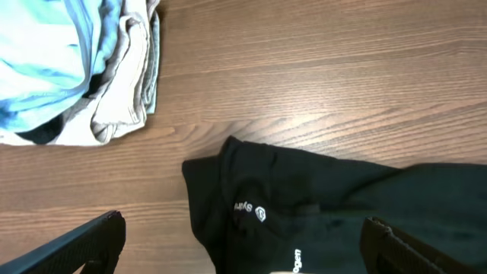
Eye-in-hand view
> What lateral offset do the fingertips have to make up to be aligned with the beige garment at (105, 115)?
A: 7 inches to the left
B: 7 inches to the right
A
> sideways + vertical offset from gripper axis to the light blue garment at (58, 33)
A: 8 inches to the left and 2 inches up
B: 8 inches to the left and 2 inches down
C: 8 inches to the right and 2 inches up
D: 8 inches to the right and 2 inches down
A
> Looking at this photo, what's the depth of the beige garment at (105, 115)?
A: 13 inches
B: 8 inches
C: 21 inches
A
> In the photo, does the fabric at (283, 201) appear to the left of the hand?
A: Yes
B: No
B
